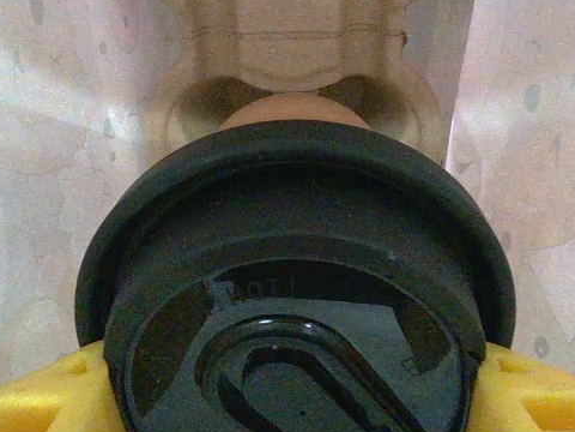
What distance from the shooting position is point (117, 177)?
0.163 m

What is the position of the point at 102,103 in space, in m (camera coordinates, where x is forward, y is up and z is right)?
(0.151, 0.036, -0.060)

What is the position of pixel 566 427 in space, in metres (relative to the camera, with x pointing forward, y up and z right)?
(0.066, -0.030, 0.039)

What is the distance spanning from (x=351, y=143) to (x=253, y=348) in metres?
0.037

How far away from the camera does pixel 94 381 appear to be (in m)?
0.077

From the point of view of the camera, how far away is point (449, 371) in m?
0.079

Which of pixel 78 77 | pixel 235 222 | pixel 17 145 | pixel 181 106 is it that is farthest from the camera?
pixel 181 106

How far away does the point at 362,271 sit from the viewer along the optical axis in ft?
0.232

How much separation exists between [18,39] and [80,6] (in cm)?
3.3

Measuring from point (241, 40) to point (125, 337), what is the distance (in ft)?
0.374

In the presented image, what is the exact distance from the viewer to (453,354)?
7.8 centimetres

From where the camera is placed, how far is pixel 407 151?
0.266 ft

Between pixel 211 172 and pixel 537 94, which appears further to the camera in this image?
pixel 537 94

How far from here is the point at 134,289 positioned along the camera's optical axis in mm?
74

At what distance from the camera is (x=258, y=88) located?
170 millimetres

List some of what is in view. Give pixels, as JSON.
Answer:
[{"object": "cup tray", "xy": [300, 18]}]

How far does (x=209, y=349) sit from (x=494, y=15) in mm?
123

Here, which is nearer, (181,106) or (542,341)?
(542,341)
